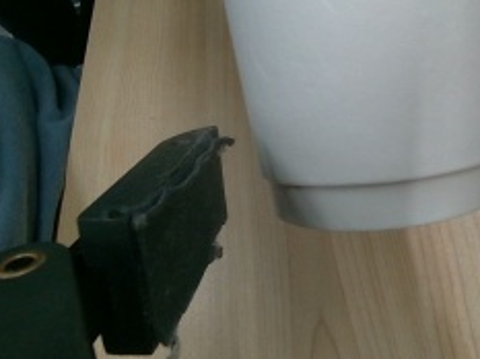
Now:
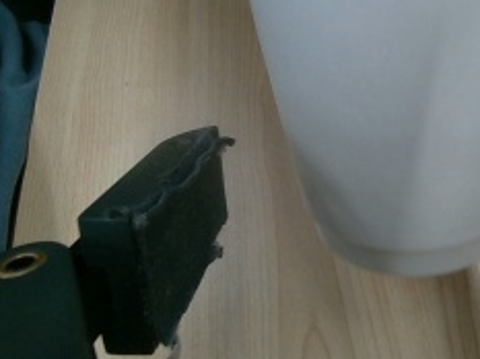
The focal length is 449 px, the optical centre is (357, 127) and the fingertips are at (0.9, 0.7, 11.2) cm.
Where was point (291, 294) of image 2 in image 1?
[300, 294]
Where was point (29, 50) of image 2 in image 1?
[61, 91]
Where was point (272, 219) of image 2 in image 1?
[282, 231]
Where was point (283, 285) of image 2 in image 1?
[292, 287]
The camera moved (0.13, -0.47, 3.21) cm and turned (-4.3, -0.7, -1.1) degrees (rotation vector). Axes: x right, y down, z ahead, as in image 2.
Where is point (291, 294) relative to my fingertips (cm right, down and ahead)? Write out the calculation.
Same point in image 1: (300, 294)
Lens distortion: small
With the camera's turn undone = (300, 294) rotated by (4.3, 0.7, 1.1) degrees = (304, 255)
Disparity in y = 255 − 294 = -39 px
Pixels from centre = 255 − 127 = 128 px
Depth = (focal length × move down − pixels from centre × move ahead) ÷ disparity = (449 × (-0.47) − 128 × 3.21) ÷ (-39) = (-211.03 − 410.88) ÷ (-39) = -621.91 ÷ (-39) = 15.9 cm
Right of the camera = (x − centre x) × depth ÷ focal length = (291 − 357) × 15.9 ÷ 449 = -2.3 cm
Down from the camera = (y − centre y) × depth ÷ focal length = (294 − 127) × 15.9 ÷ 449 = 5.9 cm
Offset = (right, down, depth) − fingertips = (-2.3, 5.9, 15.9) − (0.9, 0.7, 11.2) = (-3.2, 5.2, 4.7) cm
Between the fingers? no
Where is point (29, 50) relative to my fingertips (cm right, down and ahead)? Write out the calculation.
Same point in image 1: (61, 91)
Lens distortion: small
With the camera's turn undone = (61, 91) rotated by (4.3, 0.7, 1.1) degrees = (67, 52)
Disparity in x = 67 − 29 = 38 px
Pixels from centre = 67 − 357 = -290 px
Depth = (focal length × move right − pixels from centre × move ahead) ÷ disparity = (449 × 0.13 − (-290) × 3.21) ÷ 38 = (58.37 − (-930.9)) ÷ 38 = 989.27 ÷ 38 = 26.0 cm
Right of the camera ≈ -19.2 cm
Down from the camera ≈ -4.5 cm
Offset = (right, down, depth) − fingertips = (-19.2, -4.5, 26.0) − (0.9, 0.7, 11.2) = (-20.1, -5.2, 14.8) cm
Between the fingers? no
